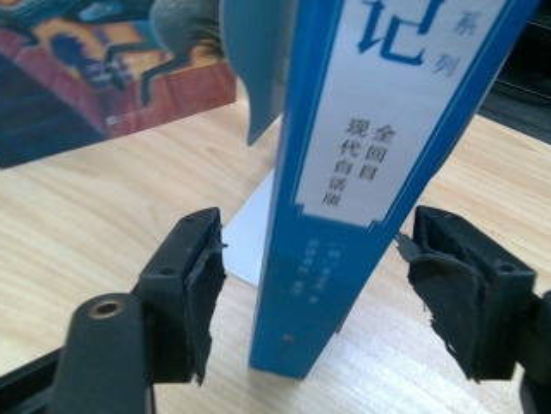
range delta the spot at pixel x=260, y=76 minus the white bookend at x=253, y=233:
-31 mm
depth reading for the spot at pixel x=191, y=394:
167 mm
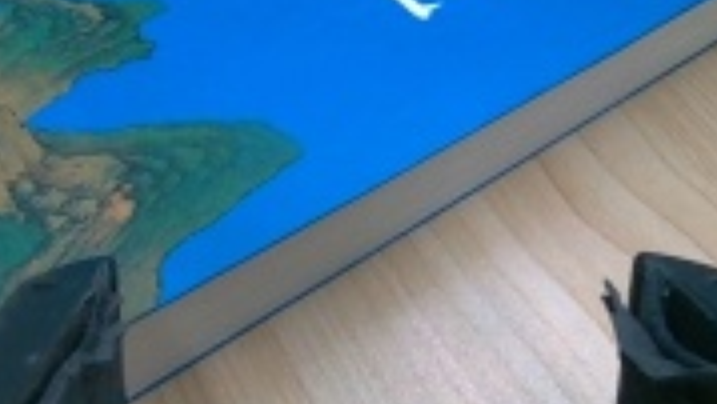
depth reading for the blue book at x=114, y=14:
150 mm
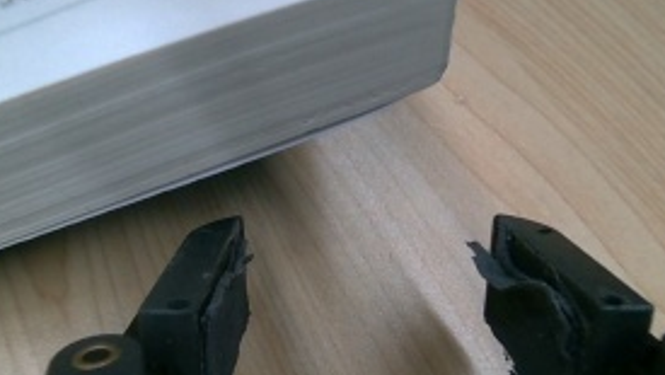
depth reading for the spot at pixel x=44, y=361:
102 mm
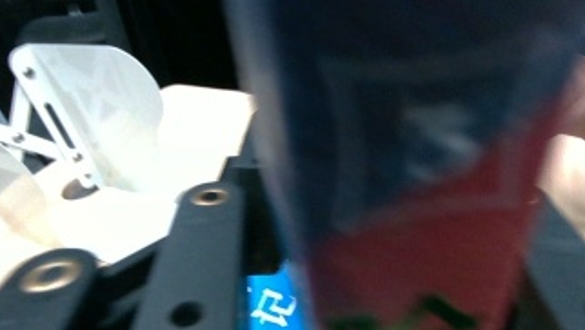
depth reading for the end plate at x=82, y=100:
373 mm
